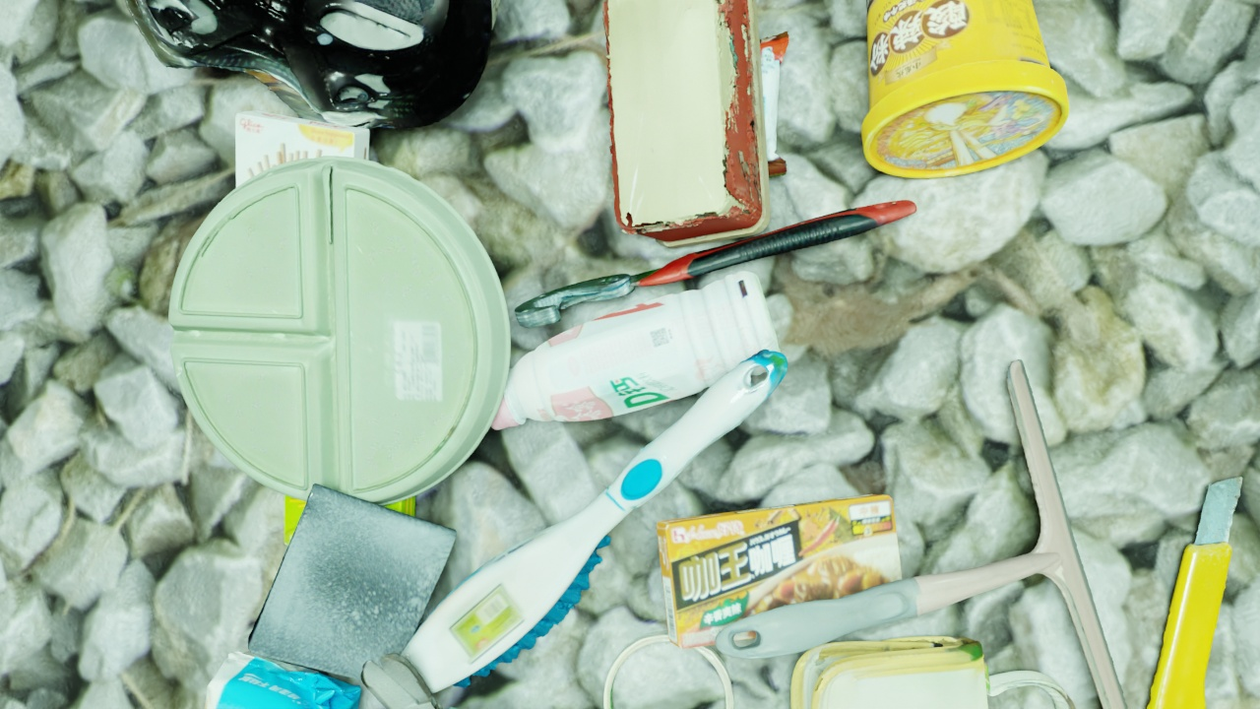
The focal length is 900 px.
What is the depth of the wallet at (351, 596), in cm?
58.3
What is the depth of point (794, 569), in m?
0.553
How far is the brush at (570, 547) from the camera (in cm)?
56.4
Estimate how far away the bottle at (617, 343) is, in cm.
59.3
